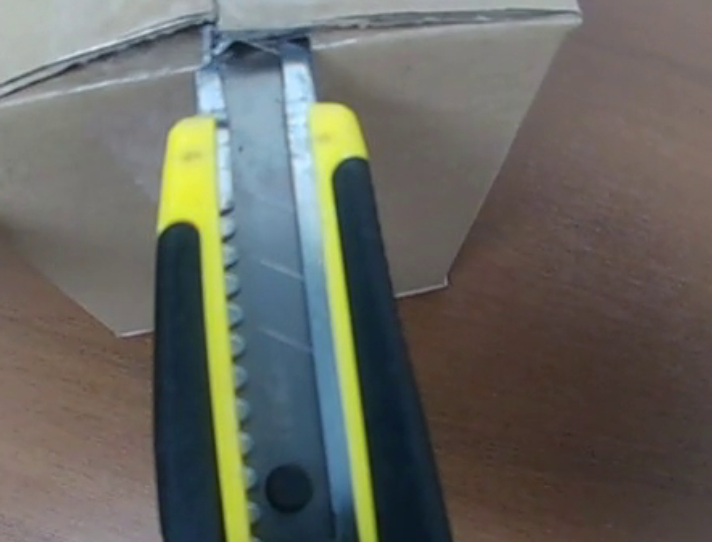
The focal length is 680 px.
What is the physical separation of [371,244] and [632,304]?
0.695 feet

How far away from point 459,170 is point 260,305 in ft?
0.297

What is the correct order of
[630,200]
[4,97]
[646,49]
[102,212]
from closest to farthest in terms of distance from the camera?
1. [4,97]
2. [102,212]
3. [630,200]
4. [646,49]

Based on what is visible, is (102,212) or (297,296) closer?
(297,296)

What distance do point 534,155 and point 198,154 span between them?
8.63 inches

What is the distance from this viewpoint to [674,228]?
27.2cm

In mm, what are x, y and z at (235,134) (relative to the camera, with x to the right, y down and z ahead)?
(-16, -19, 91)

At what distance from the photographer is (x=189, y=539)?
0.066m

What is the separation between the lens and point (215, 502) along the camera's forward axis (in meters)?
0.067

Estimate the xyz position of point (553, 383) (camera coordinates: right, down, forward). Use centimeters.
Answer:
(7.6, 4.3, 25.2)

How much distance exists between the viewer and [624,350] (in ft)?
0.839

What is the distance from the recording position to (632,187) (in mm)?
278

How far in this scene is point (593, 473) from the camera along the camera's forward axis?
0.241 m

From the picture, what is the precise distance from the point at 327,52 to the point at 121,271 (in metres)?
0.111

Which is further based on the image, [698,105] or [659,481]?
[698,105]

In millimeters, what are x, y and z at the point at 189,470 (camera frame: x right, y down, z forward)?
(-18, 21, 69)

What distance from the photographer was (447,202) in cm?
17.8

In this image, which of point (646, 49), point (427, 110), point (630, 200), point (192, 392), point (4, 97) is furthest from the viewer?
point (646, 49)

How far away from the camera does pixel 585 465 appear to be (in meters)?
0.242

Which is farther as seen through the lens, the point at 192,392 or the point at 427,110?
the point at 427,110

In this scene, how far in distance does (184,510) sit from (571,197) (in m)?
0.242

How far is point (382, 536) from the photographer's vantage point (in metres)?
0.066

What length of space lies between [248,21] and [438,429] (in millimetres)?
183
